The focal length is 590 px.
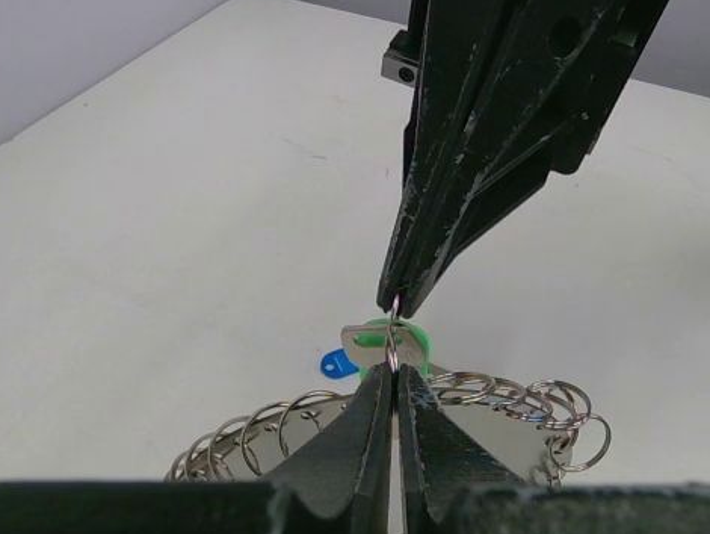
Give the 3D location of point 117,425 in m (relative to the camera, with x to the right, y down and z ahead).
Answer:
(-0.152, 0.102, 0.384)

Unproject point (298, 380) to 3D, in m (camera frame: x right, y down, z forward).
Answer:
(-0.038, 0.077, 0.402)

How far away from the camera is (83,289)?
467 mm

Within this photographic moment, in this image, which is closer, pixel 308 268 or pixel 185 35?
pixel 308 268

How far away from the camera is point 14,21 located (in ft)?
1.916

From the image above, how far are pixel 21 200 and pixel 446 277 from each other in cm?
37.7

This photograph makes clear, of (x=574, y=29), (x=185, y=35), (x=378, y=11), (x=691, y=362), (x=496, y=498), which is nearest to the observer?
(x=496, y=498)

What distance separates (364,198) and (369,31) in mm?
321

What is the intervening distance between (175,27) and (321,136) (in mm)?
296

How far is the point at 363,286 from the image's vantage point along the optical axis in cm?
45.9

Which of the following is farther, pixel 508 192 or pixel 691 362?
pixel 691 362

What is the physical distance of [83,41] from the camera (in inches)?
25.80

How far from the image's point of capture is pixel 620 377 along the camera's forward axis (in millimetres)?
393

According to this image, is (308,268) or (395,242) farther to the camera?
(308,268)

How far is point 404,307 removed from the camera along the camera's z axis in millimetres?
166

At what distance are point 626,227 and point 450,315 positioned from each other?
7.36 inches

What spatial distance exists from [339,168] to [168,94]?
227mm

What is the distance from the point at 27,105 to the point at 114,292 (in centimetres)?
27.4

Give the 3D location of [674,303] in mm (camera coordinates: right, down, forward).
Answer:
(247, 27, 438)

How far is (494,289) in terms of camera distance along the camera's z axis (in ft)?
1.484

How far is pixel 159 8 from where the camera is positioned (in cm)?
73.0

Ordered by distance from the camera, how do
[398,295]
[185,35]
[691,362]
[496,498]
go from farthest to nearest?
[185,35] → [691,362] → [398,295] → [496,498]

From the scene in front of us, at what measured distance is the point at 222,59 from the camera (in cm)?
71.2
